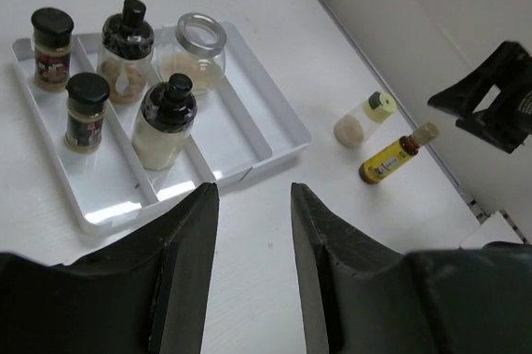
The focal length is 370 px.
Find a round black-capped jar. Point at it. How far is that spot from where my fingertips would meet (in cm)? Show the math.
Where the fingertips would meet: pixel (253, 189), depth ≈ 14.9 cm
Round black-capped jar: pixel (88, 88), depth ≈ 36.9 cm
Forward = object depth - fingertip depth = 36.9 - 14.9 = 22.0 cm
Right of the fingertips ≈ -17.7 cm
Down from the fingertips ≈ -7.8 cm
Distance = sqrt(forward^2 + right^2 + down^2) = sqrt(22.0^2 + (-17.7)^2 + (-7.8)^2) = 29.3 cm
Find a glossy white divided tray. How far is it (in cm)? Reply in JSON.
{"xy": [248, 129], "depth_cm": 56.3}
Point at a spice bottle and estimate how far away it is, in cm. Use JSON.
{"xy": [53, 23], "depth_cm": 39.2}
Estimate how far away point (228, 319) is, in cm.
41.9
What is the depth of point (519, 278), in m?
0.032
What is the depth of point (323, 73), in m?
0.762
